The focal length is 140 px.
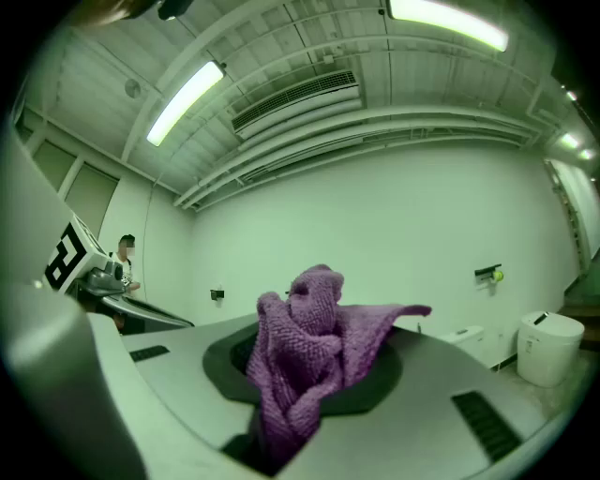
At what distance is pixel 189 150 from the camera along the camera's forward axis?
1.520 m

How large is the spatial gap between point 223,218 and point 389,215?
225.7 cm

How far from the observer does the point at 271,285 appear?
1.484m

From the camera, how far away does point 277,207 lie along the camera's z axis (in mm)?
1742

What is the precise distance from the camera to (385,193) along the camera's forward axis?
1293 millimetres

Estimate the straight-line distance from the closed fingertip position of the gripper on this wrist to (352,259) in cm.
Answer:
125.5

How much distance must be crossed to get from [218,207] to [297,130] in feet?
5.891

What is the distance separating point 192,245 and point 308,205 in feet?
7.540

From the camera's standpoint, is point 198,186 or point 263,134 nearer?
point 263,134

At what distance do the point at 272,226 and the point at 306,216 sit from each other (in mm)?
434

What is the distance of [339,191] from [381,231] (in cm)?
60.7

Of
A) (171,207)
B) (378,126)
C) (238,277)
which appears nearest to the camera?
(378,126)

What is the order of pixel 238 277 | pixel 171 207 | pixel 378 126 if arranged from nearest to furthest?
1. pixel 378 126
2. pixel 238 277
3. pixel 171 207

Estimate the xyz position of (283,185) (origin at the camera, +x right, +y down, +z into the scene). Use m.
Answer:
(-0.235, -0.718, 1.807)

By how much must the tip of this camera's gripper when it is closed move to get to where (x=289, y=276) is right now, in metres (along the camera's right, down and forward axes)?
(-0.118, 0.326, 1.333)

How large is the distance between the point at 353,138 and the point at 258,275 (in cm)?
192.0

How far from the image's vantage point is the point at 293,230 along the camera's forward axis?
5.136 feet

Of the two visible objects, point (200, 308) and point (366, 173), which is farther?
point (200, 308)

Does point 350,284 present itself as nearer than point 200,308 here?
Yes

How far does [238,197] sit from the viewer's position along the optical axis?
209.4 centimetres

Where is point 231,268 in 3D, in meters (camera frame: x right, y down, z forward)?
(-0.935, 0.388, 1.764)

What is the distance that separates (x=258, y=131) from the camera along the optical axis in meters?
1.344

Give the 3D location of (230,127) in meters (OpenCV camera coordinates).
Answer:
(-0.879, -1.378, 1.385)

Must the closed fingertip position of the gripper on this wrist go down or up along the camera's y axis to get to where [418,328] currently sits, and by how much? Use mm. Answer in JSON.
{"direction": "down", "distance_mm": 701}

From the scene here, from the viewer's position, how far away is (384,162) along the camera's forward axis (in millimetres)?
1375

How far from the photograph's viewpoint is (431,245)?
1.018m

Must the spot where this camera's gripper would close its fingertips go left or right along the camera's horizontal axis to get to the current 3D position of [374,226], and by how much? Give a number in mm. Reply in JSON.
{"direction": "right", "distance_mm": 700}
